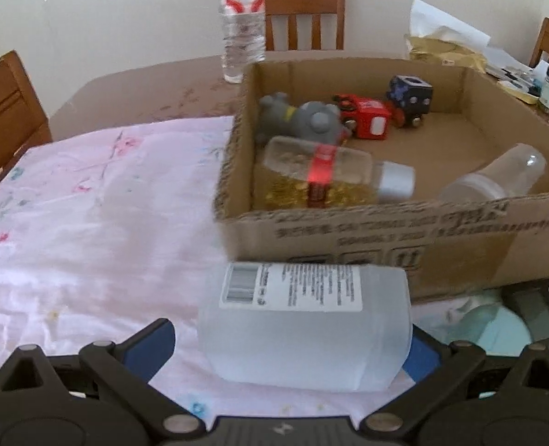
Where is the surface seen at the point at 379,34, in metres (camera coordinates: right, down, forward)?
(0.392, -0.721, 1.120)

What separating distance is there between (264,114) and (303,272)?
180mm

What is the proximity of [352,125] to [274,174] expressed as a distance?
121 mm

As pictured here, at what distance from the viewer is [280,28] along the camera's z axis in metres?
1.07

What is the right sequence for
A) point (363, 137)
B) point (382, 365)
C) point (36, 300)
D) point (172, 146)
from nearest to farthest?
1. point (382, 365)
2. point (36, 300)
3. point (363, 137)
4. point (172, 146)

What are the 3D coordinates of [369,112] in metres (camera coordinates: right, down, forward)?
(0.083, -0.099, 0.287)

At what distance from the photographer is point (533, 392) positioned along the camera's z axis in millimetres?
55

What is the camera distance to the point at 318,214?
0.456 ft

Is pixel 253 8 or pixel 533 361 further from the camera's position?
pixel 253 8

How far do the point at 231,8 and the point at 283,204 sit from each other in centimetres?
32.7

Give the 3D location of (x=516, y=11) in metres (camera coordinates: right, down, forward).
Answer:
(1.012, -0.919, 0.972)

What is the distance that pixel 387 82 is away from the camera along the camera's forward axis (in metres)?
0.34

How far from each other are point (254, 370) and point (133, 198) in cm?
20.2

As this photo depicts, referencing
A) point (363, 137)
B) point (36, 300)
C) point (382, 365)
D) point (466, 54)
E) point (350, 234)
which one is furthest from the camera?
point (466, 54)

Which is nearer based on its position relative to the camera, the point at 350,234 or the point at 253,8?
the point at 350,234

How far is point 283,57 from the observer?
55.6 centimetres

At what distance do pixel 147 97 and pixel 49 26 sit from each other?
1057 millimetres

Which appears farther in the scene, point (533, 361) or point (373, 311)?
point (373, 311)

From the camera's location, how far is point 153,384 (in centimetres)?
16.1

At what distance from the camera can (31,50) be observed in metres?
1.03

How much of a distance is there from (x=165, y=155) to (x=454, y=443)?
0.33 metres

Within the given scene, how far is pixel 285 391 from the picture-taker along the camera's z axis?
15.7cm

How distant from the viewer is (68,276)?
213mm
